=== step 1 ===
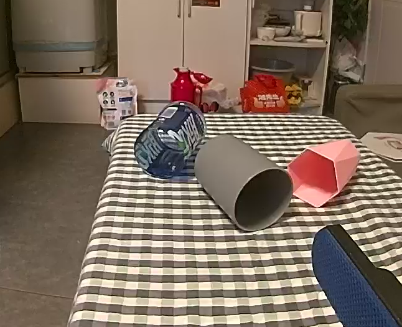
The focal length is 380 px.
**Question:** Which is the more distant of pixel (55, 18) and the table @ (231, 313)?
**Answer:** pixel (55, 18)

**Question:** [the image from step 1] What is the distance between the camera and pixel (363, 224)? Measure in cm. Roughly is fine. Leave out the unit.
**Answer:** 40

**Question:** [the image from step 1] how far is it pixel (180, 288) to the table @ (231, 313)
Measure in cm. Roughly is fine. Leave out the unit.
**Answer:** 5

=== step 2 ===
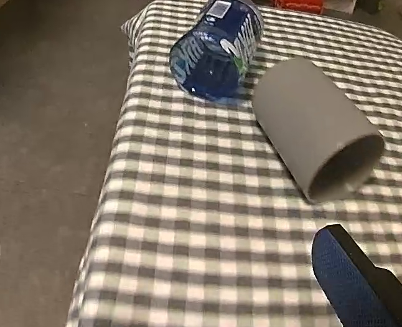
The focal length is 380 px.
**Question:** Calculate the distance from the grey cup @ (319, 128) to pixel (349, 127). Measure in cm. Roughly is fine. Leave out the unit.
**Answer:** 2

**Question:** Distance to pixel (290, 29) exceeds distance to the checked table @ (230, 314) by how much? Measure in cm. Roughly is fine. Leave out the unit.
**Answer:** 27

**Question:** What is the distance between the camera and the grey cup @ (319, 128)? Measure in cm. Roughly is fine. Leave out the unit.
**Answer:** 25

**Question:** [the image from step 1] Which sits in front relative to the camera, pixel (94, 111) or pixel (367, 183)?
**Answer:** pixel (367, 183)

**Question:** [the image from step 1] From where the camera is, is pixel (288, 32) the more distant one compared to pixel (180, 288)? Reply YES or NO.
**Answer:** YES

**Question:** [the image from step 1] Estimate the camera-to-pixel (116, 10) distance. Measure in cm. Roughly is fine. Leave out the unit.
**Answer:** 198

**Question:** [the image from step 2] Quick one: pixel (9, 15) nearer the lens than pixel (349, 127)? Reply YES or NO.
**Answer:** NO

